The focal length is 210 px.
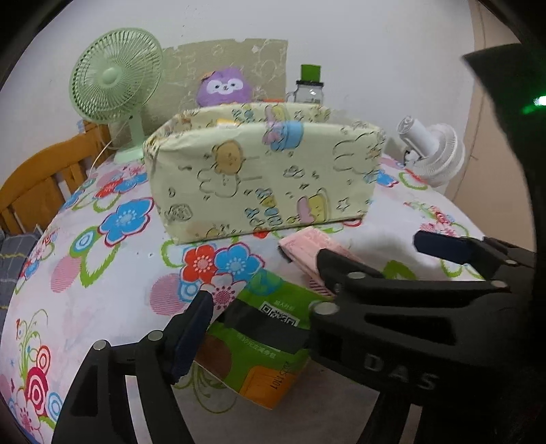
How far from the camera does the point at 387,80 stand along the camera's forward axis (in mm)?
531

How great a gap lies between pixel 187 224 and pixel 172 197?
2.9 centimetres

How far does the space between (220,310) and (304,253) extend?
3.01 inches

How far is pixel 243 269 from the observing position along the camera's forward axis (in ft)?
0.534

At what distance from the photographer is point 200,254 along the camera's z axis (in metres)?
0.172

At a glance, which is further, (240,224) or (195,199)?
(240,224)

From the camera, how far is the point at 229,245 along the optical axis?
17.9 centimetres

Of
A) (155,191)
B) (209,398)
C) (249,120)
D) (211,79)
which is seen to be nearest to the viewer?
(209,398)

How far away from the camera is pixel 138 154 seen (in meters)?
0.377

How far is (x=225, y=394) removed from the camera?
0.093 metres

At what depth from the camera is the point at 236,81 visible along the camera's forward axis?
41.6 cm

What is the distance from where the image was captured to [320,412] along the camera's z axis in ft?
0.280

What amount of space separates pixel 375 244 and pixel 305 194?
84mm

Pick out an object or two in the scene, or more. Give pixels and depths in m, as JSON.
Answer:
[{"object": "counter", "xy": [102, 307], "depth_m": 0.124}, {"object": "green tissue pack", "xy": [259, 341], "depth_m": 0.096}, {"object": "fabric storage box", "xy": [262, 171], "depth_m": 0.145}]

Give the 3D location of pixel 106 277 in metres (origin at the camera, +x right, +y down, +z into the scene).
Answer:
(-0.156, 0.036, 0.147)

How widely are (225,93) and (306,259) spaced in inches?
18.00

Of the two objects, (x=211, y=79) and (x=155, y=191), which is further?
(x=211, y=79)

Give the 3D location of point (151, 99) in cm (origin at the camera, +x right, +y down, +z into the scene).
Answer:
(-35.5, -39.9, 42.6)
